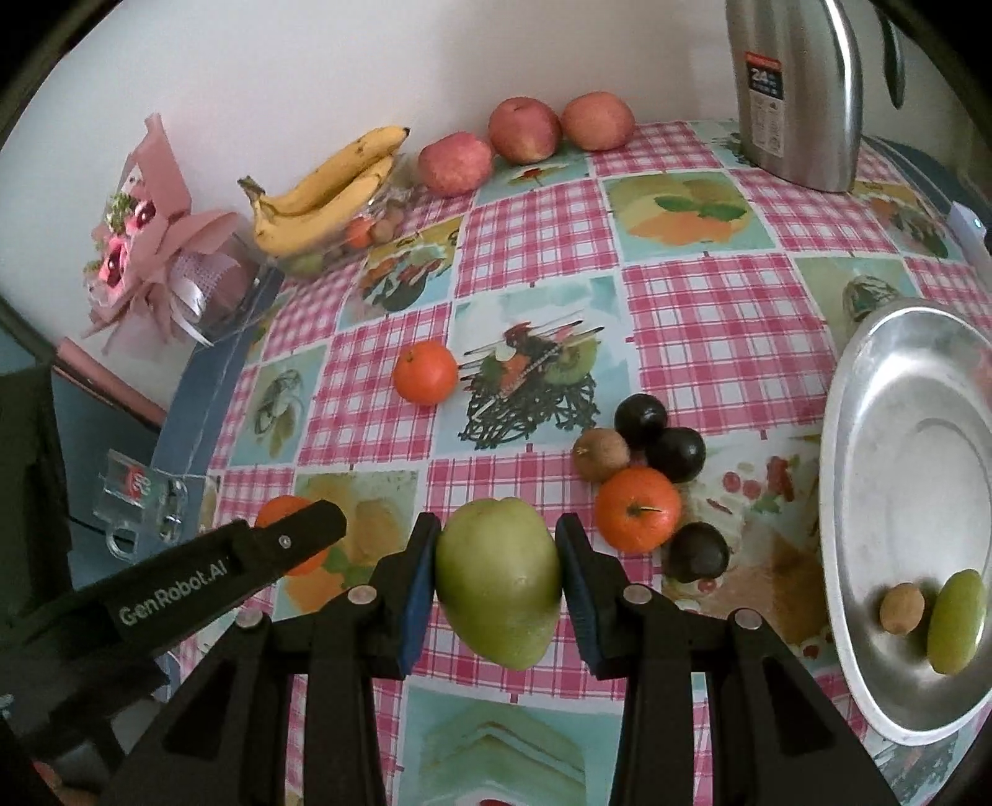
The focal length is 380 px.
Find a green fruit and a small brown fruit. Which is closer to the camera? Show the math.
Green fruit: at (497, 572), depth ~ 9.1 cm
Small brown fruit: at (601, 451), depth ~ 16.0 cm
Compare the depths: 9.1 < 16.0
Closer to the camera: green fruit
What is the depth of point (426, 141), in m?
0.348
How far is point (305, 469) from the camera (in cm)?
25.8
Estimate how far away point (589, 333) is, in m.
0.212
